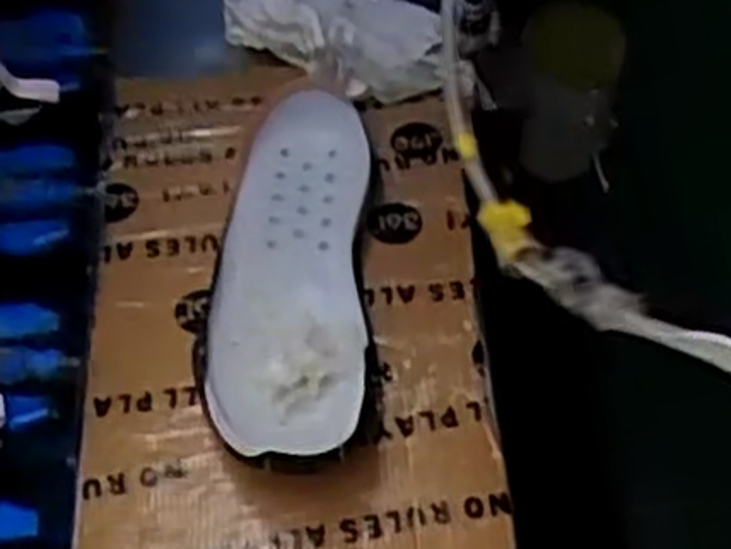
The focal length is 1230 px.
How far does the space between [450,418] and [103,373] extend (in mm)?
195

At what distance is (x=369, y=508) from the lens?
25.39 inches

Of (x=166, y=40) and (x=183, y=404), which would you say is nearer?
(x=183, y=404)

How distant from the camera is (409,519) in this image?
2.111 feet

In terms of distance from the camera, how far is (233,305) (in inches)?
26.80

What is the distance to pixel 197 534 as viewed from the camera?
0.640 meters

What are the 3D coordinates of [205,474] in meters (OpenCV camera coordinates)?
(-0.086, 0.108, 0.658)

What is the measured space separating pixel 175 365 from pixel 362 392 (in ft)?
0.367

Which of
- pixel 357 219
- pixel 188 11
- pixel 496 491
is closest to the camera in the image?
pixel 496 491

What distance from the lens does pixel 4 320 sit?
0.743 meters

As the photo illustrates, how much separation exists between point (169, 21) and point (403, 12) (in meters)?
0.159

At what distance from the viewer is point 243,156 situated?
0.745 metres

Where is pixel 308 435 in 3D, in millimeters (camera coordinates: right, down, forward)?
(-29, 81, 621)

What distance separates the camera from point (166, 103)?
2.546 feet

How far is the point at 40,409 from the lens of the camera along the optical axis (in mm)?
717

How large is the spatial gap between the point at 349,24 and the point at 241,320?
0.212 m

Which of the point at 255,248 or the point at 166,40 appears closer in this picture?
the point at 255,248

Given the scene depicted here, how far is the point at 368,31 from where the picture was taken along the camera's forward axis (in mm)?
774

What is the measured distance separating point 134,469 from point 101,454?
2.0 centimetres

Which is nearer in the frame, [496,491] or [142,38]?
[496,491]

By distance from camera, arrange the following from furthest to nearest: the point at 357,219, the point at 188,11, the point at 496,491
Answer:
the point at 188,11
the point at 357,219
the point at 496,491

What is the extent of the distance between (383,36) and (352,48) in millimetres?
26

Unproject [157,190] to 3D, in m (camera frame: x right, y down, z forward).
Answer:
(-0.127, -0.051, 0.746)
